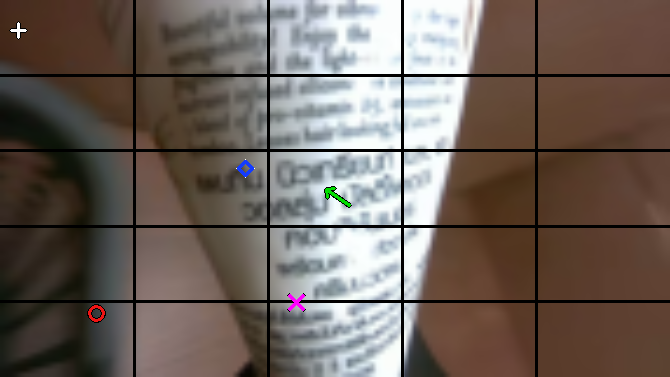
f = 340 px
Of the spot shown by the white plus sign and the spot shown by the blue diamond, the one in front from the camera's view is the spot shown by the blue diamond.
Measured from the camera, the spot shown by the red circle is 38 cm away.
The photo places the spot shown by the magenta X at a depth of 6 cm.
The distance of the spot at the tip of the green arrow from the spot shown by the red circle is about 45 cm.
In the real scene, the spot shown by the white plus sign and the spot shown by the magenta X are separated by 48 cm, point to point.
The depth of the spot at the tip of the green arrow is 5 cm.
